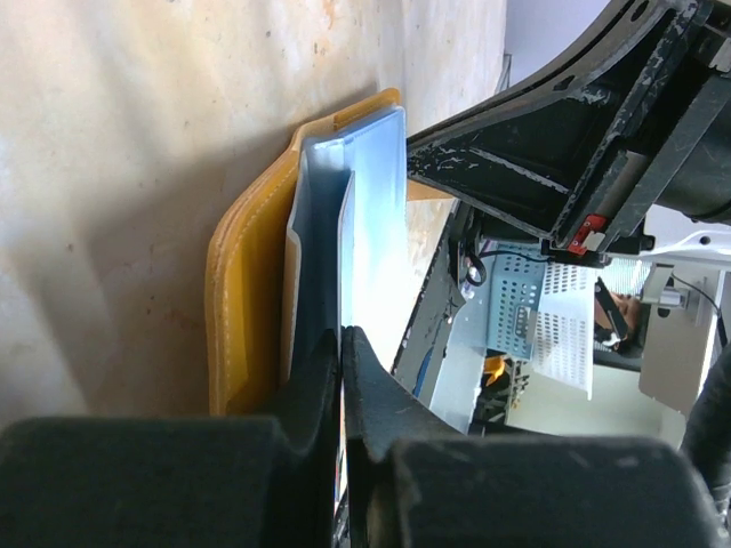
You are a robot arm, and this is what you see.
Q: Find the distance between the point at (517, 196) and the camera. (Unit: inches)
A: 9.1 inches.
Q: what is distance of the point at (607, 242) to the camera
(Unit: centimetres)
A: The camera is 21.2 centimetres from the point at (607, 242).
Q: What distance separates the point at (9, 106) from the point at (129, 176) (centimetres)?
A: 2.4 centimetres or so.
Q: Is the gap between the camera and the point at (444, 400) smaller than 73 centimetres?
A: yes
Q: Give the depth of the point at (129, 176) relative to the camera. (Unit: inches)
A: Around 3.5 inches.
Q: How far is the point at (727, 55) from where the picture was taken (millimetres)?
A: The camera is 164 millimetres from the point at (727, 55).
